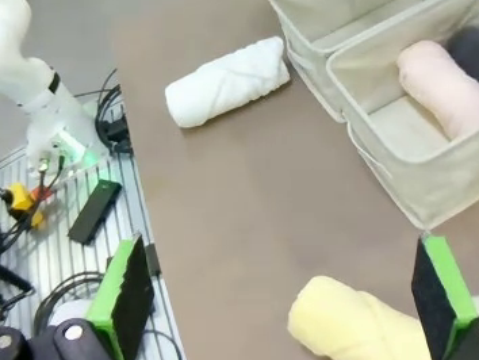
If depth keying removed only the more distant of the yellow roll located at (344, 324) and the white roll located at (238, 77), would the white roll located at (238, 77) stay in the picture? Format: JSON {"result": "no"}
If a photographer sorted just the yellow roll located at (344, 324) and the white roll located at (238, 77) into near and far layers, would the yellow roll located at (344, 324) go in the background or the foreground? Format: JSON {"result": "the foreground"}
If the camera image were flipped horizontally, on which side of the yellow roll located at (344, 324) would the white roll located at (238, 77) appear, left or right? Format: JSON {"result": "right"}
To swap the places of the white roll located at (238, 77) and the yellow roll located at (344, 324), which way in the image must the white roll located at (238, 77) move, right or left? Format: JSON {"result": "right"}
